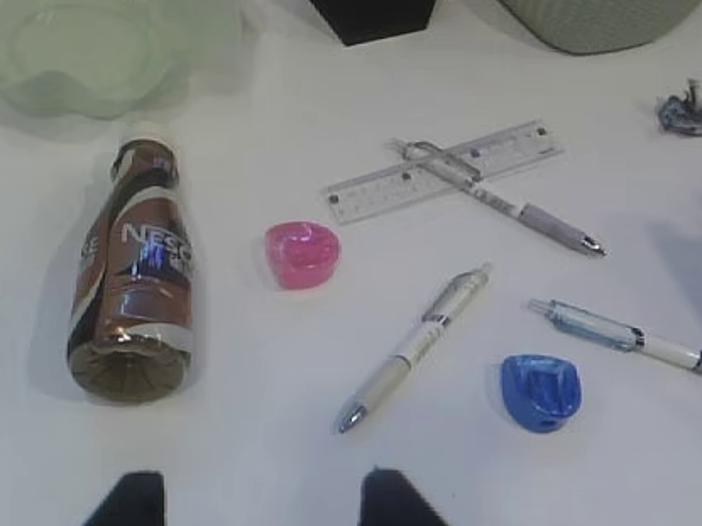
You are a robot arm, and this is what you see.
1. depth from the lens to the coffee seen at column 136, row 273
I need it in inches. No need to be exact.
About 15 inches.
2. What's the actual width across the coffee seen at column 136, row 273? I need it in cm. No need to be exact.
About 5 centimetres.
